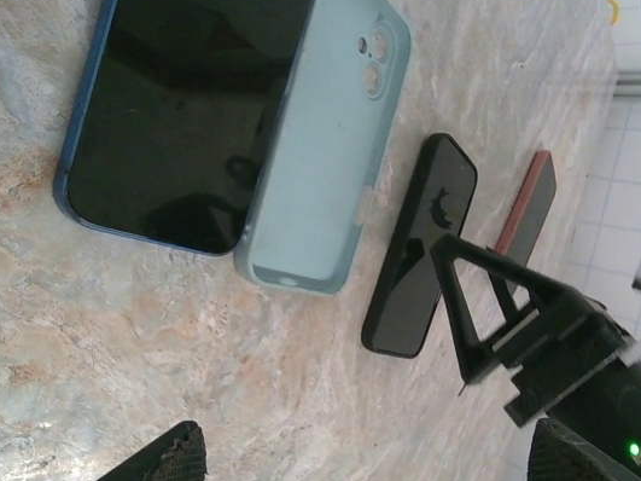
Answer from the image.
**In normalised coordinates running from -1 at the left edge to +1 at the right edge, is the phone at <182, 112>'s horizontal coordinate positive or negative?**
Negative

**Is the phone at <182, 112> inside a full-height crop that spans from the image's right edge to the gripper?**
No

